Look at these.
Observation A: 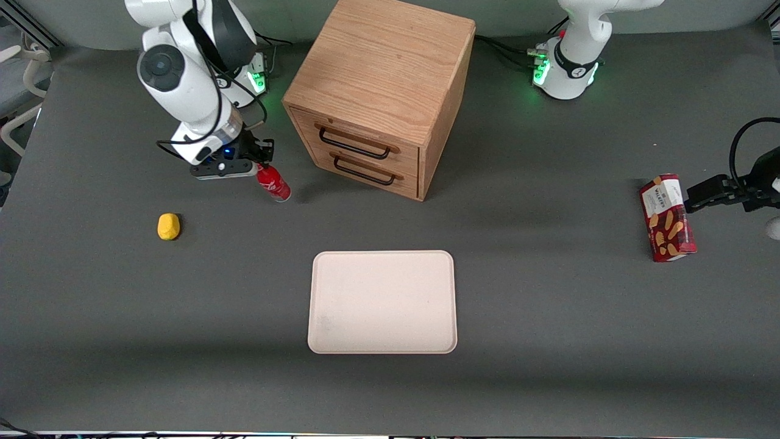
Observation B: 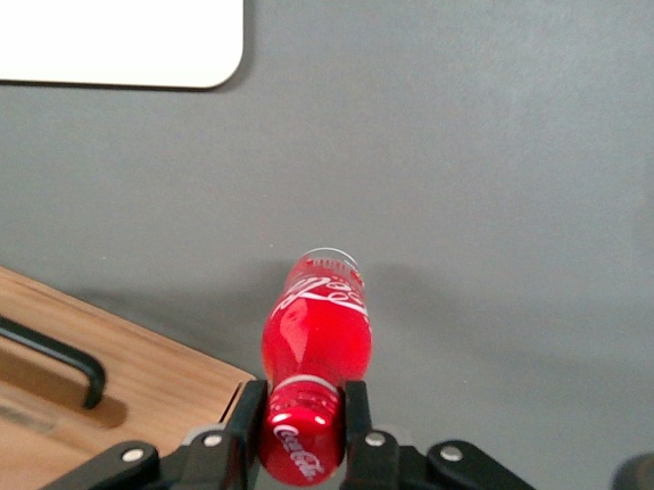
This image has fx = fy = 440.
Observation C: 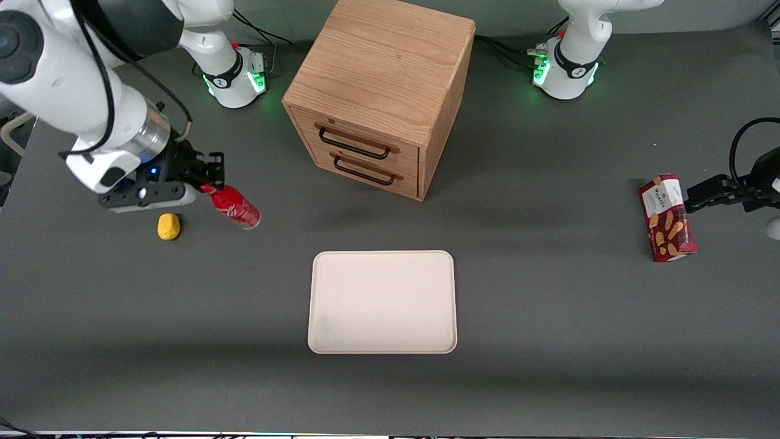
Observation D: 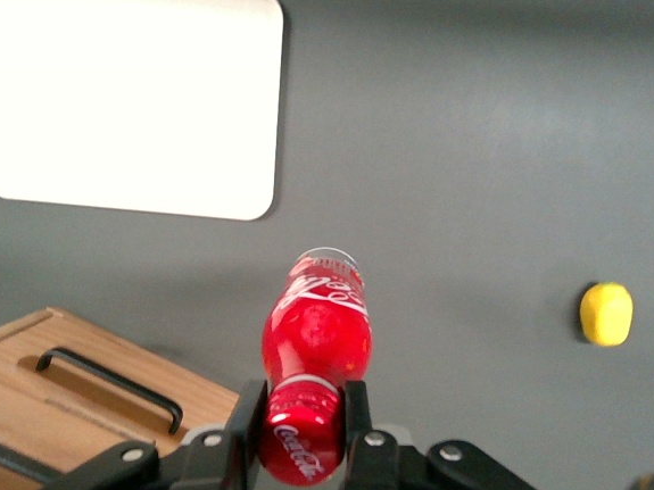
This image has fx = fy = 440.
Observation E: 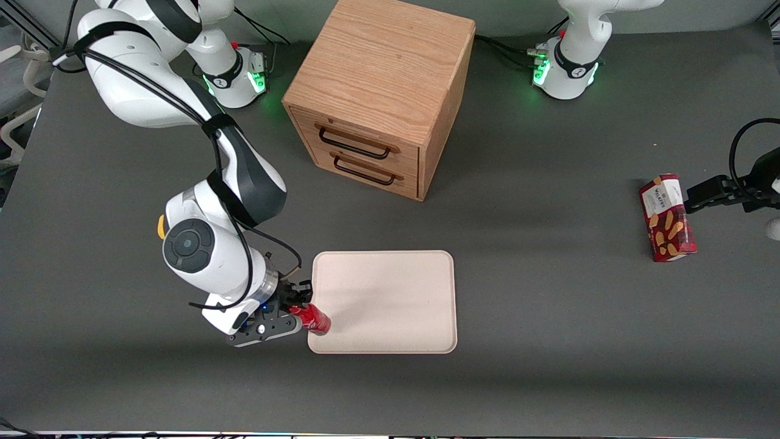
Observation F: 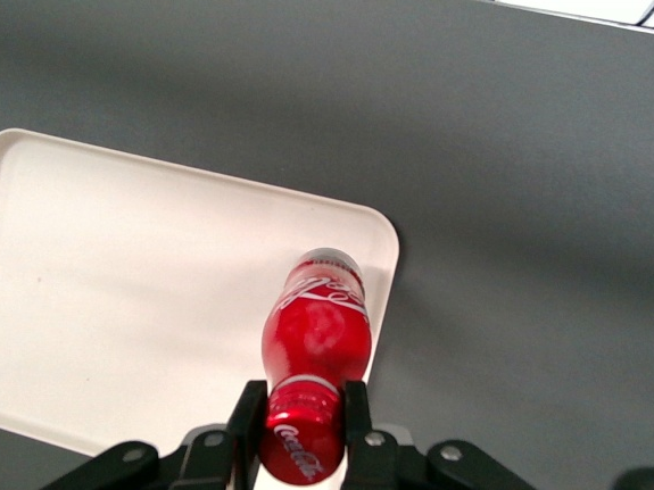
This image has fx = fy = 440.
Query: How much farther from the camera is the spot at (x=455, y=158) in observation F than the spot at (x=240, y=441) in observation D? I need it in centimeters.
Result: 24.9 centimetres.
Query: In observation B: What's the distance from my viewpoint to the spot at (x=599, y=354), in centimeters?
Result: Roughly 41.6 centimetres.
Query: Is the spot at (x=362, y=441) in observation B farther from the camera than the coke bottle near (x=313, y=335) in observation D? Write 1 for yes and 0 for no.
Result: 0
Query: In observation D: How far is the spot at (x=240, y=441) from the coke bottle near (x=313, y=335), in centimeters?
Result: Roughly 6.7 centimetres.
